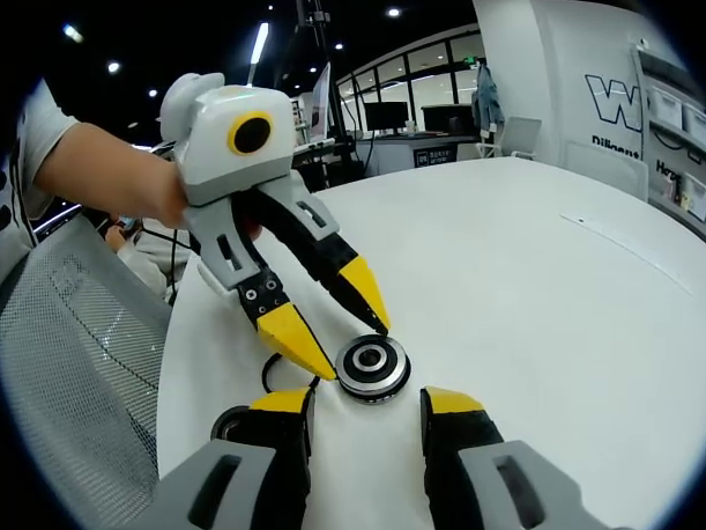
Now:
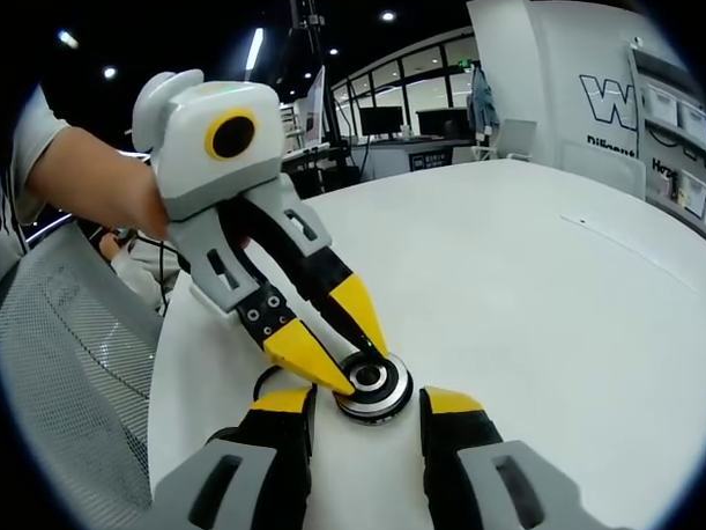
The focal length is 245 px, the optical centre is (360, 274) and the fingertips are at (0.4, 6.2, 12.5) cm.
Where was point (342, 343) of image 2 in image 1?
[347, 319]
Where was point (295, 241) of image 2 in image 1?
[307, 227]
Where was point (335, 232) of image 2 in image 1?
[342, 221]
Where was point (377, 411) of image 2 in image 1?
[377, 390]
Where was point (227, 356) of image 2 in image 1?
[231, 339]
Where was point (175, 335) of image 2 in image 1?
[184, 319]
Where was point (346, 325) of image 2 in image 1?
[352, 300]
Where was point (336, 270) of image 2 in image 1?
[344, 252]
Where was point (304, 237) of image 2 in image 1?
[315, 224]
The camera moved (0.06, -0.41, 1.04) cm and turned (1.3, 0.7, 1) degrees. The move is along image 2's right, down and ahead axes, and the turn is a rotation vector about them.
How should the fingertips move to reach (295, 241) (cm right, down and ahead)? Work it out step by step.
Match in image 1: (307, 227)
Lens distortion: small
Corrected for the turn = (307, 227) rotated by (-1.3, -0.7, -1) degrees = (303, 234)
Shift in x = 303 - 295 = 8 px, too small to triangulate
Depth ≈ 13.3 cm
Right of the camera = (x - centre x) · depth / focal length = (295 - 360) · 13.3 / 245 = -3.5 cm
Down from the camera = (y - centre y) · depth / focal length = (241 - 274) · 13.3 / 245 = -1.8 cm
Offset = (right, down, depth) - fingertips = (-3.5, -1.8, 13.3) - (0.4, 6.2, 12.5) = (-3.9, -8.0, 0.8) cm
Between the fingers? no
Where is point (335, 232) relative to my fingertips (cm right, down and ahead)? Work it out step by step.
Match in image 1: (342, 221)
Lens distortion: small
Corrected for the turn = (342, 221) rotated by (-1.3, -0.7, -1) degrees = (338, 227)
Shift in y = 227 - 232 = -5 px, too small to triangulate
Depth ≈ 34.6 cm
Right of the camera ≈ -3.5 cm
Down from the camera ≈ -6.1 cm
Offset = (right, down, depth) - fingertips = (-3.5, -6.1, 34.6) - (0.4, 6.2, 12.5) = (-3.9, -12.3, 22.1) cm
Between the fingers? no
